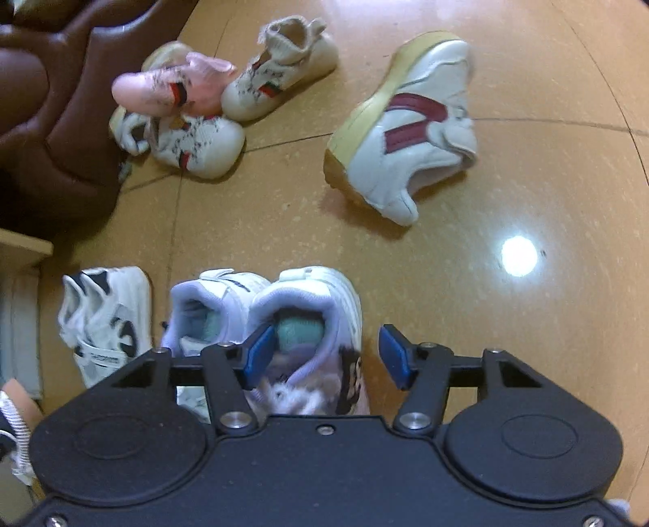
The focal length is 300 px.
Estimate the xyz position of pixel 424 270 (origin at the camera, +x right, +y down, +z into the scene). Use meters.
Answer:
(0.065, 0.004, 0.196)

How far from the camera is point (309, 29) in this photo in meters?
0.214

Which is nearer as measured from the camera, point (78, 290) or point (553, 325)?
point (553, 325)

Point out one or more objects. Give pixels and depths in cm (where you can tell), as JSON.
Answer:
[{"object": "lavender-white shoe", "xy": [321, 296]}, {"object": "brown sofa", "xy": [48, 101]}, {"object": "white-and-red shoe", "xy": [409, 133], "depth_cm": 16.3}]

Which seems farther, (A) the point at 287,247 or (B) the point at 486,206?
(A) the point at 287,247

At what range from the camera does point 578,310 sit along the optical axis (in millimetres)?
152

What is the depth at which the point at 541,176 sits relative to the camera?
0.175 m

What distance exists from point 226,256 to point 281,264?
0.056 metres

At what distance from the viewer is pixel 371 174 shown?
6.73 inches

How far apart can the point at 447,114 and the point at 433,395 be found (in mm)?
165

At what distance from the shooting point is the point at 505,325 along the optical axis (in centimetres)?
17.0

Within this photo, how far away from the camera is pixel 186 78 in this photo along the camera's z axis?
0.753ft

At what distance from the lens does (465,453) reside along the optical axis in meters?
0.045

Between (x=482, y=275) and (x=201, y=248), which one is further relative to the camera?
(x=201, y=248)

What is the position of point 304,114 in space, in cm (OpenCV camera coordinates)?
(-2.1, -13.8, 25.2)

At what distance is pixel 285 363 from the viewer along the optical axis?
131 millimetres

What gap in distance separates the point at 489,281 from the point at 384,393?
103 millimetres

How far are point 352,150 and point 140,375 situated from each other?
6.05 inches
